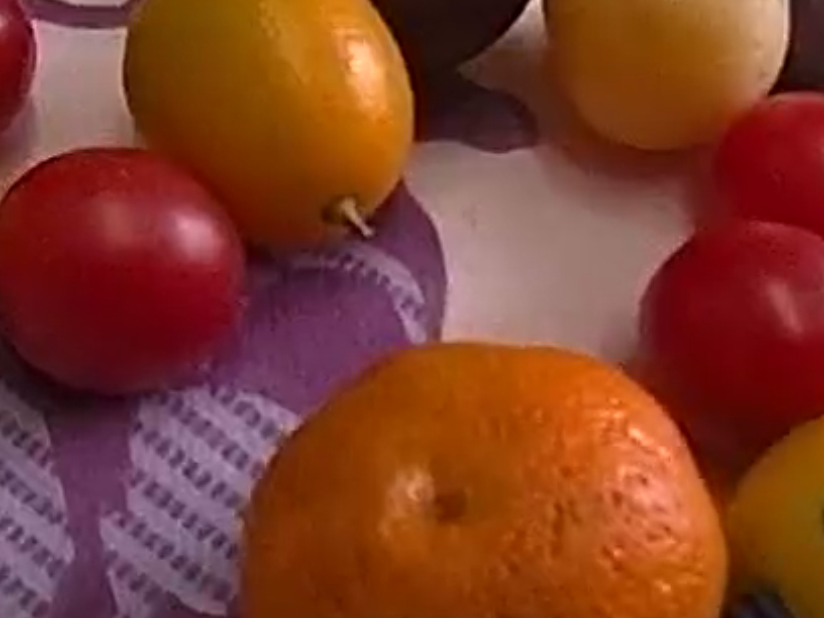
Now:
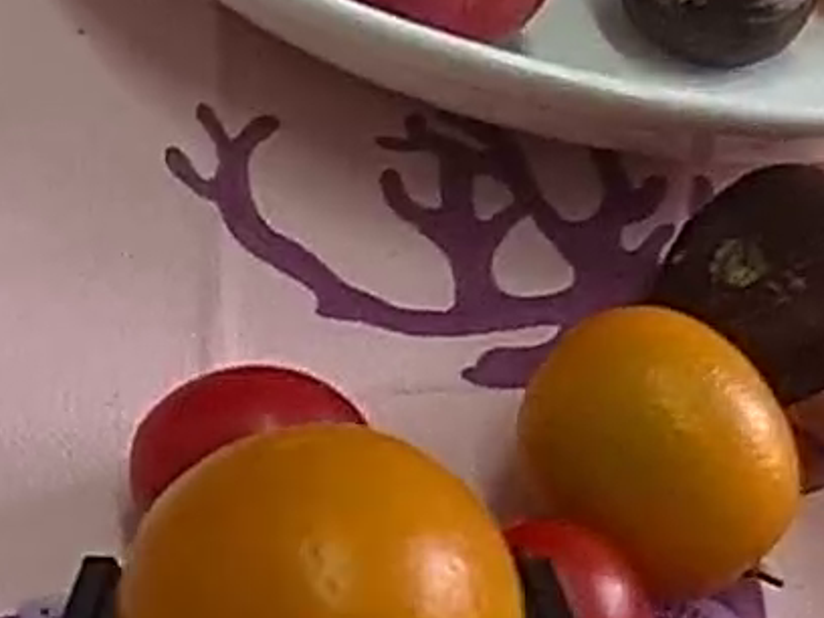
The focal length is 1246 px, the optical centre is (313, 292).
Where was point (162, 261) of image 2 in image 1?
out of view
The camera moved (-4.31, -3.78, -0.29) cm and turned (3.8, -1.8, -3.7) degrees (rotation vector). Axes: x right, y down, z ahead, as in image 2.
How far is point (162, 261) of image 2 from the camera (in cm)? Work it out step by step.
Same point in image 1: out of view, so can't triangulate
Depth: about 20.1 cm
